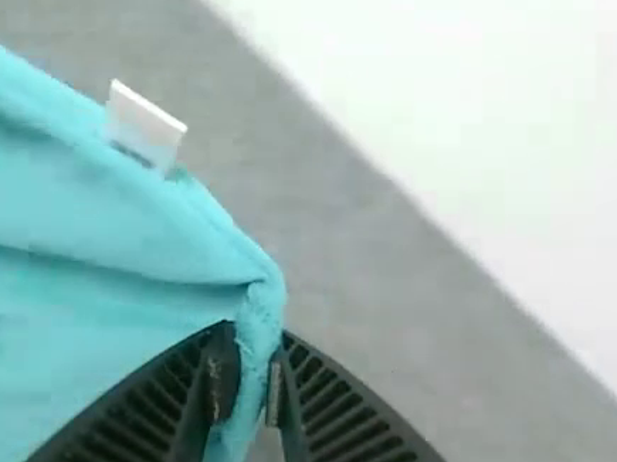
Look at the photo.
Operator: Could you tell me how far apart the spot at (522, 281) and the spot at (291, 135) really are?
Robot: 257mm
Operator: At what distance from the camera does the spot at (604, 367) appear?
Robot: 620mm
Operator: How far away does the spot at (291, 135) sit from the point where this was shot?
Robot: 534mm
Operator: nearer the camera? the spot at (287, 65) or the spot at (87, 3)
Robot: The spot at (87, 3)
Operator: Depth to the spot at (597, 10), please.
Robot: 434mm
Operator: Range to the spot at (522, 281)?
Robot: 600mm
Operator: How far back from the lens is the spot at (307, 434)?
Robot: 102mm
